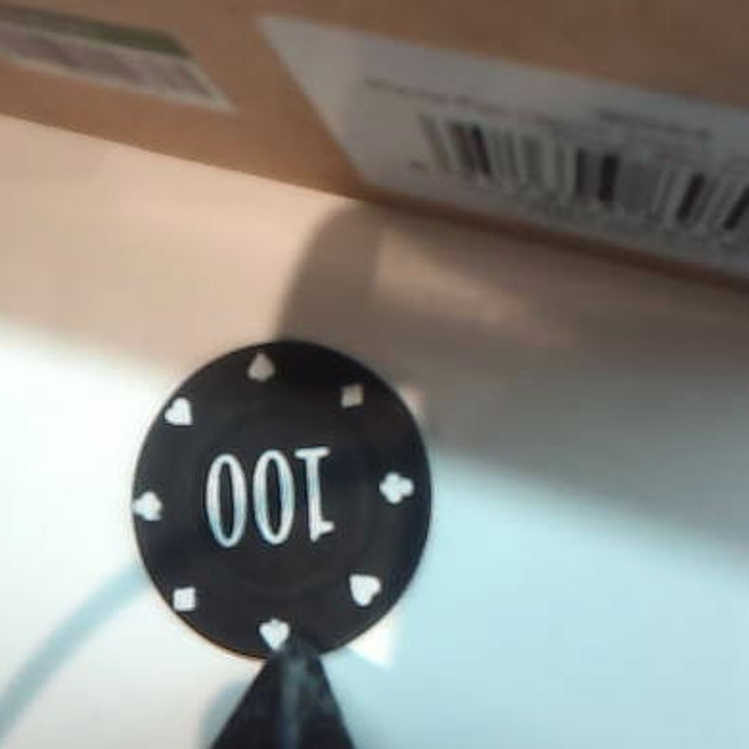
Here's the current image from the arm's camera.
Q1. Is the target, the long brown rectangular box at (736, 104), left or right of where the fingers are? Reply in plain English.
A1. For alignment with the long brown rectangular box, the direction of travel is right.

Q2. Along the gripper's forward direction, how far do the fingertips have left to the black chip at (280, 506)? Reply in plain English.
A2. The forward distance from the fingertips along the gripper's axis to the black chip at (280, 506) is 0.018 m.

Q3. How far off is the long brown rectangular box from whoever took this picture? Reply in plain English.
A3. The camera is separated from the long brown rectangular box by 0.055 m.

